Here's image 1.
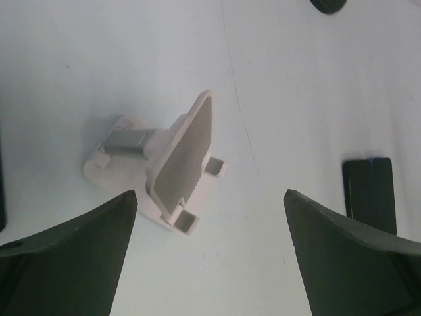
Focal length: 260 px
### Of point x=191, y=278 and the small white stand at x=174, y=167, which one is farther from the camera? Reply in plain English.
Point x=191, y=278 is further.

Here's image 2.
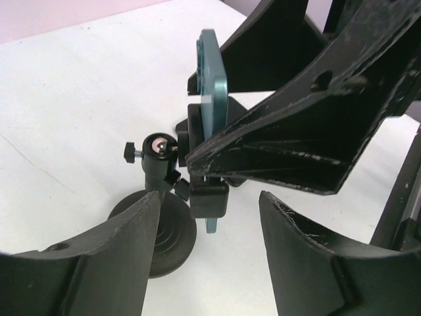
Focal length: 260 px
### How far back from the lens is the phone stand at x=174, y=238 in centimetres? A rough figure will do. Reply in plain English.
Estimated at 32 cm.

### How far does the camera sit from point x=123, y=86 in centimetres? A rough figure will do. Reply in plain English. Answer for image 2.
The depth is 46 cm.

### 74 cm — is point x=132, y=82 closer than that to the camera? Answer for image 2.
Yes

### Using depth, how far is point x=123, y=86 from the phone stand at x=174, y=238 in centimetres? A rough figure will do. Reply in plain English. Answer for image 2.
It's about 30 cm.

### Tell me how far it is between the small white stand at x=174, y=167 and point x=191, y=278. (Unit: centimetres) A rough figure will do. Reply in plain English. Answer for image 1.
approx 16 cm

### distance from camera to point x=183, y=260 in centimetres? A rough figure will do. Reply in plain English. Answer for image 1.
Its depth is about 25 cm.

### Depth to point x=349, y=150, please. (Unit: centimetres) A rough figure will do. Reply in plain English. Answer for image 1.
42 cm from the camera.

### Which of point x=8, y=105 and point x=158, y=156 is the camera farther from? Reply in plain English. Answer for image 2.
I'd go with point x=8, y=105.

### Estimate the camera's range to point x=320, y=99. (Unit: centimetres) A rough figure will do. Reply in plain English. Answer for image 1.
Roughly 39 cm from the viewpoint.

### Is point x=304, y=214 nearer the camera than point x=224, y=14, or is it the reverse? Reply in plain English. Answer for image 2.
Point x=304, y=214, I think.

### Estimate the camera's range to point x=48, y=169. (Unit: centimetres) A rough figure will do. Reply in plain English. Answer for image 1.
Close to 19 cm.

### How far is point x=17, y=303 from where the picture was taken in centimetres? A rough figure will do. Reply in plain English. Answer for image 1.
I'd estimate 6 cm.

